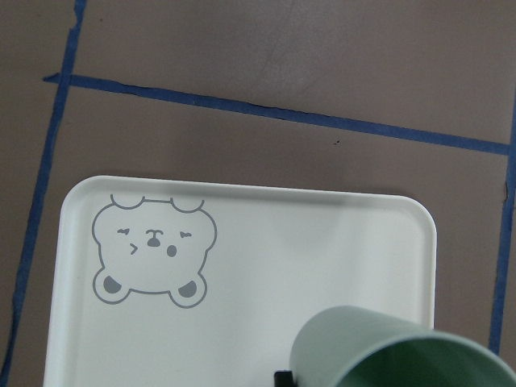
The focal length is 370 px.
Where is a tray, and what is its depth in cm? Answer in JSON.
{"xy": [189, 284], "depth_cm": 31.2}
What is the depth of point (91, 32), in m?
0.32
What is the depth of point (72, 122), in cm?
31.8
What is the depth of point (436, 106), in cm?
33.3
